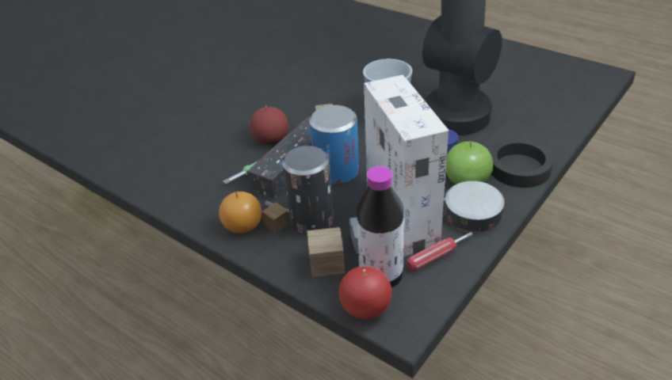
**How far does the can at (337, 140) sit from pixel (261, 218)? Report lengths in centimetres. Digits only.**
16.7

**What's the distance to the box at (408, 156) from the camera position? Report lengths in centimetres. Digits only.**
78.1

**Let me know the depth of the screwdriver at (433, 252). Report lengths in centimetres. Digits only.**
87.1

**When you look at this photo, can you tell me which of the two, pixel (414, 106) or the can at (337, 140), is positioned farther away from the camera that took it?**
can at (337, 140)

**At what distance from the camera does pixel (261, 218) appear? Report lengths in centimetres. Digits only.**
97.2

